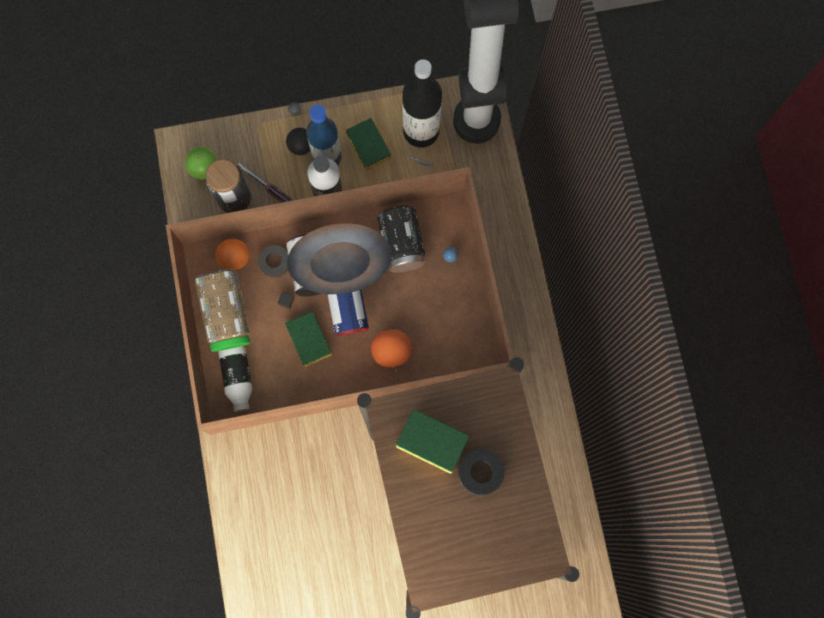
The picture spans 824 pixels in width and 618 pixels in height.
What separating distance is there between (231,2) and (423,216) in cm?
133.1

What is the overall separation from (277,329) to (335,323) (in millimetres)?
159

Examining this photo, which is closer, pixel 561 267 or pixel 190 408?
pixel 561 267

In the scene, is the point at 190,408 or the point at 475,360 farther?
the point at 190,408

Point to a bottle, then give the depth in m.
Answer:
[421, 106], 1.977 m

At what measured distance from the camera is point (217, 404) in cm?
205.1

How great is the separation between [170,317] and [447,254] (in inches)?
43.48

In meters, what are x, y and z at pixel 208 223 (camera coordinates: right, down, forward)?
(-0.397, -0.166, 2.027)

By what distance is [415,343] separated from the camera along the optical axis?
81.82 inches

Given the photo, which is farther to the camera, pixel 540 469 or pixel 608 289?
pixel 608 289

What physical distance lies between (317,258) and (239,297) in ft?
0.54

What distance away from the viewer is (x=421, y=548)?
1.46 meters

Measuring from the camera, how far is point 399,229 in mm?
2046

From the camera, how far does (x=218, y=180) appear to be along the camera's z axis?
200.1 cm

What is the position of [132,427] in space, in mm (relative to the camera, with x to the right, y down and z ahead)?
(-759, 321, 2829)

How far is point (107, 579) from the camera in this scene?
2.74m

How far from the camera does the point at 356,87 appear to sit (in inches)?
119.76

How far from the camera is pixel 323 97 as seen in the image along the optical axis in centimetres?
303.5
